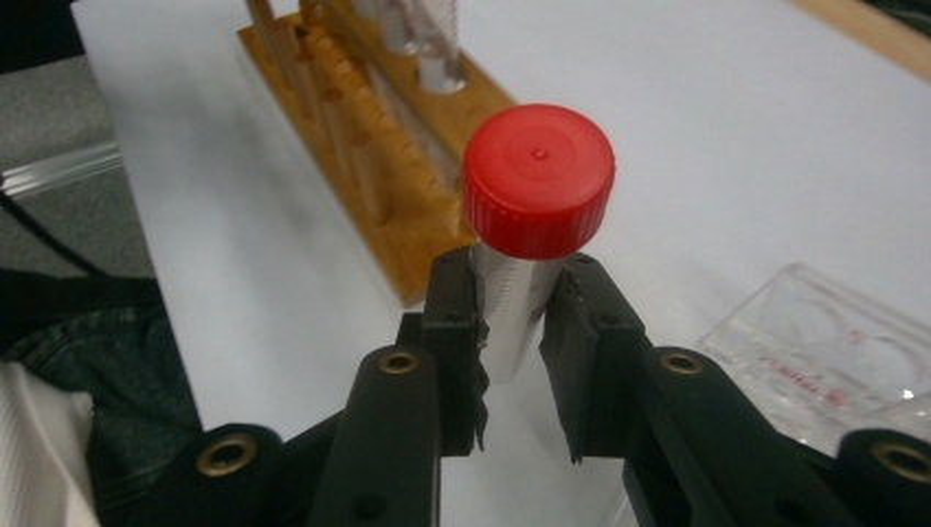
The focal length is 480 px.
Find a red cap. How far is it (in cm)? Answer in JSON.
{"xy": [539, 163], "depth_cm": 5.1}
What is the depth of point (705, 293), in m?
0.244
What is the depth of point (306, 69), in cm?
22.1
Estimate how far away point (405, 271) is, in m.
0.228
